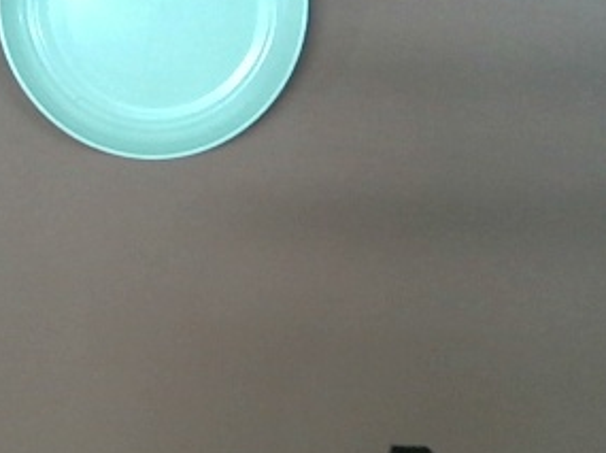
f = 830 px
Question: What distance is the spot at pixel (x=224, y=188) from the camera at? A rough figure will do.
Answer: 578 millimeters

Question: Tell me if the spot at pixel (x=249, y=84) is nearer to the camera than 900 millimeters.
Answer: yes

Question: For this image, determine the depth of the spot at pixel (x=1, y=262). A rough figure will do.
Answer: 572 millimeters

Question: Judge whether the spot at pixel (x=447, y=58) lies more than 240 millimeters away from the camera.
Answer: yes

